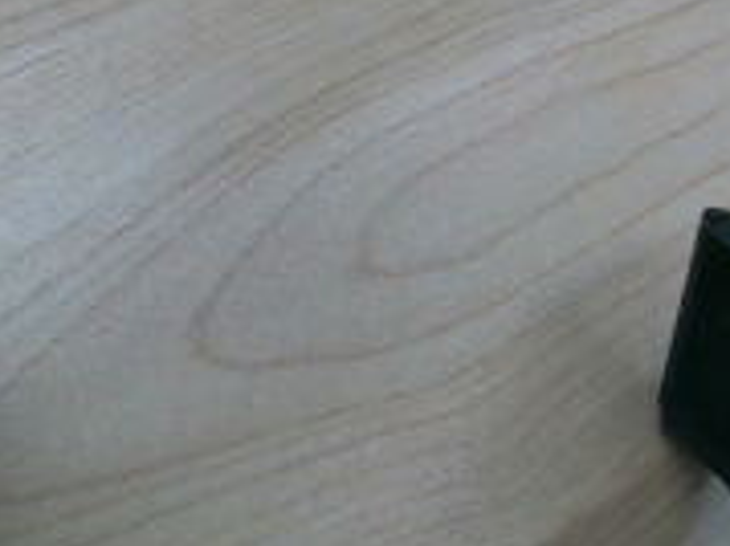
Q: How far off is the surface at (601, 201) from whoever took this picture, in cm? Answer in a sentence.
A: From where the picture was taken, the surface at (601, 201) is about 13.3 centimetres away.
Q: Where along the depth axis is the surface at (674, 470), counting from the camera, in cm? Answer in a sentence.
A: Relative to the camera, the surface at (674, 470) sits at a depth of 11.8 centimetres.
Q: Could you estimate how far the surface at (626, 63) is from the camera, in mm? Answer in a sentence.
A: The distance from the camera to the surface at (626, 63) is 142 millimetres.
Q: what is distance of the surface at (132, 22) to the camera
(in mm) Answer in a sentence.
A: The distance from the camera to the surface at (132, 22) is 127 millimetres.
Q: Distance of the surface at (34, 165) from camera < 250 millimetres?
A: Yes
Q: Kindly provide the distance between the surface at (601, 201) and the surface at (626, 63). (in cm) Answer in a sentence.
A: The actual distance between the surface at (601, 201) and the surface at (626, 63) is close to 2.4 centimetres.
